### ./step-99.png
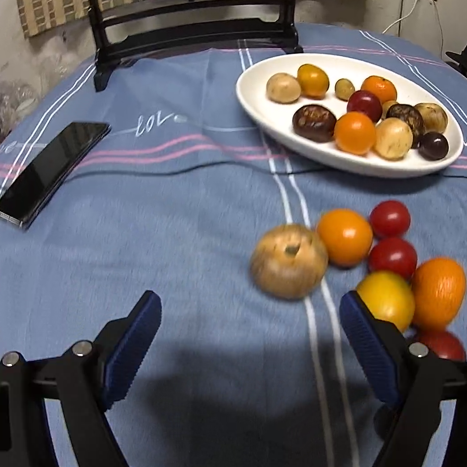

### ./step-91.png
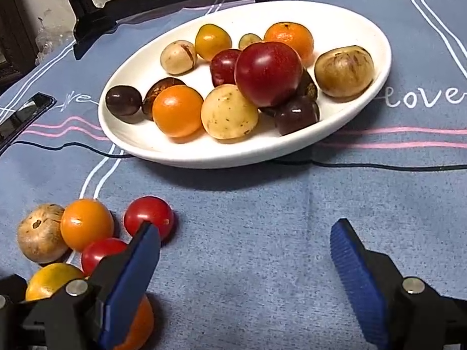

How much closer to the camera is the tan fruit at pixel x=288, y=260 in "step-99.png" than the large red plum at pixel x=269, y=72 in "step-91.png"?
2.7 centimetres
